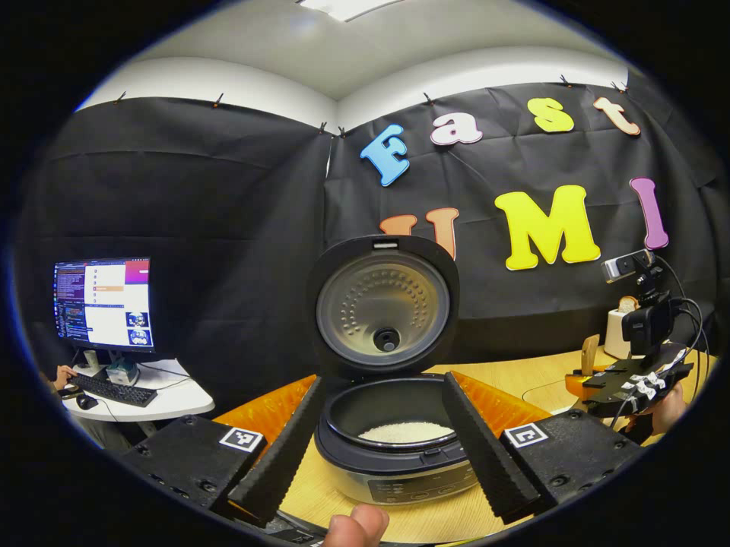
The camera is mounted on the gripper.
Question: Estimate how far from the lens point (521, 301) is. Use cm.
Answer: 65.4 centimeters.

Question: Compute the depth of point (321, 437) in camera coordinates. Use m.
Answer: 0.208 meters.

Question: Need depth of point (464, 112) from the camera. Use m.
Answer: 0.762 meters.

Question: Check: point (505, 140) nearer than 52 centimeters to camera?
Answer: Nope.

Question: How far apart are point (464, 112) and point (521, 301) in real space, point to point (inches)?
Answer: 36.2 inches.

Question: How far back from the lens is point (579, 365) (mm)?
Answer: 452 millimeters.

